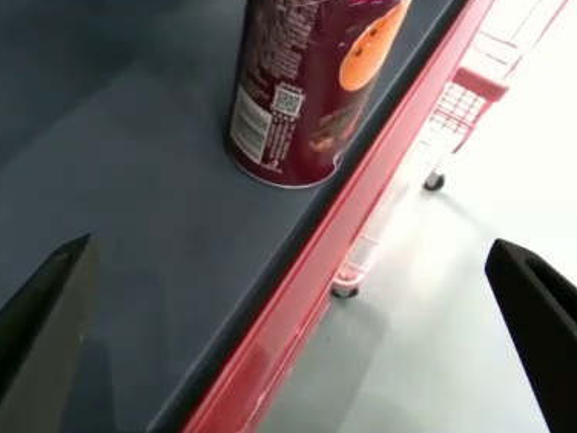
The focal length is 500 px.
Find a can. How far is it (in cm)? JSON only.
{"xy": [318, 37], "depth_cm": 19.2}
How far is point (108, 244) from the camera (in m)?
0.235
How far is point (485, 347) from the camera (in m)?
1.367
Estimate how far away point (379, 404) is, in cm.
123.4
